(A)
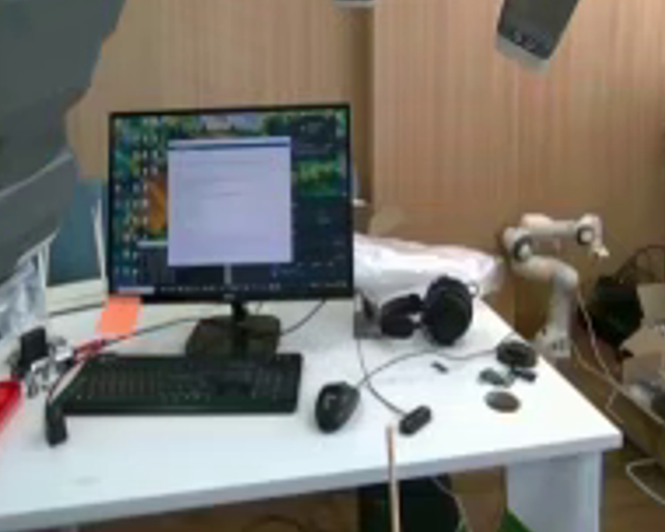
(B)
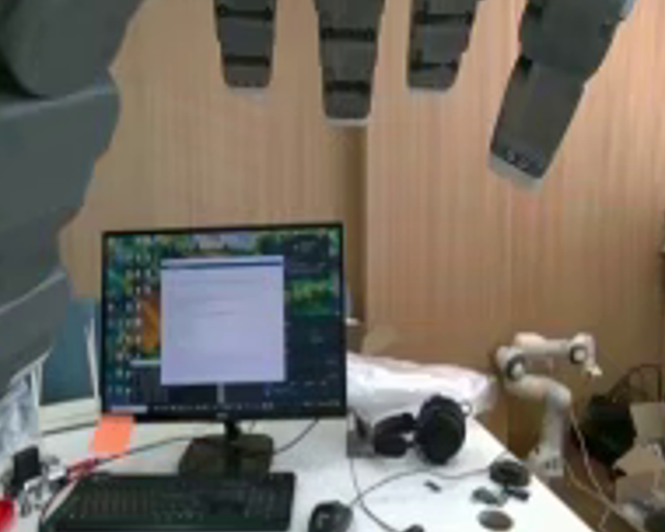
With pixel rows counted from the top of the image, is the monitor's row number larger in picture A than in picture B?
No.
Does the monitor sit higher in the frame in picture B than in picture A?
No.
